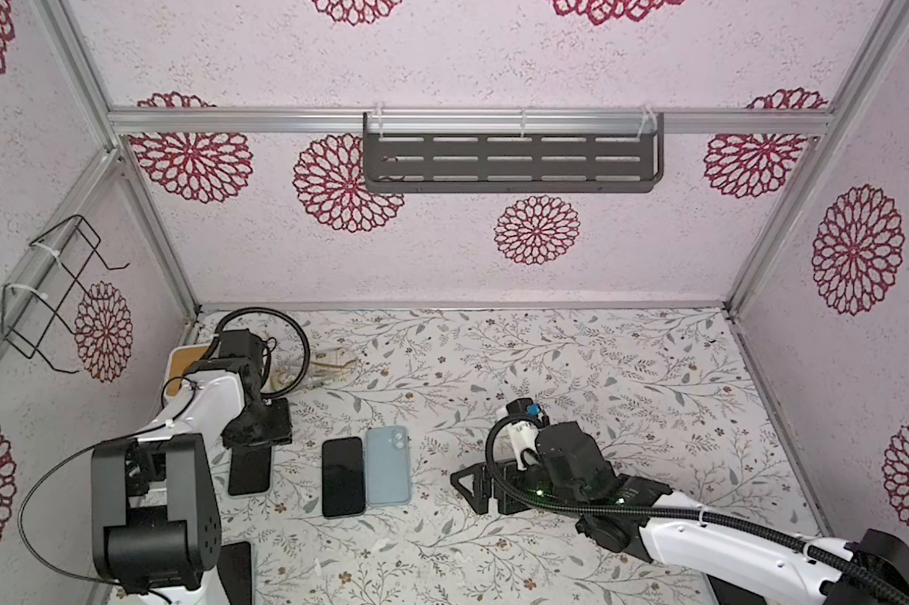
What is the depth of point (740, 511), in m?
0.949
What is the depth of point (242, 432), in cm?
83.7
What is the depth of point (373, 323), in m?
1.215
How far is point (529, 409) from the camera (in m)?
0.760
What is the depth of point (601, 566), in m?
0.890
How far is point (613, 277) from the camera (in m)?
1.247
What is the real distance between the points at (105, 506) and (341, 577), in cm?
45.0
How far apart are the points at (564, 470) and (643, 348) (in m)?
0.603
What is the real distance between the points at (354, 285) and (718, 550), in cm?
90.5
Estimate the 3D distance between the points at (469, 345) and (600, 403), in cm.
28.1
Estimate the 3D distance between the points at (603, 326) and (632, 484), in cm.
61.2
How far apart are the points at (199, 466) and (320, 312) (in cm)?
74.0
